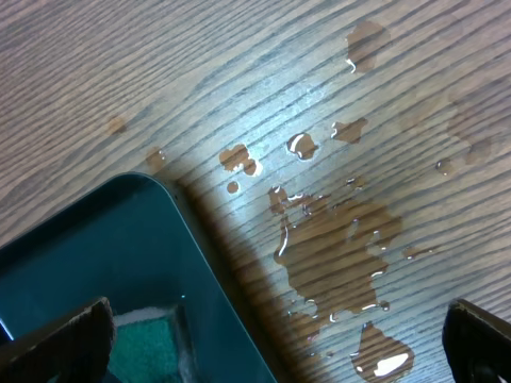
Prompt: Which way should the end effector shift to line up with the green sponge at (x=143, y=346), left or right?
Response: left

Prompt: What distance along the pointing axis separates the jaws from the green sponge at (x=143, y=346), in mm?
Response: 77 mm

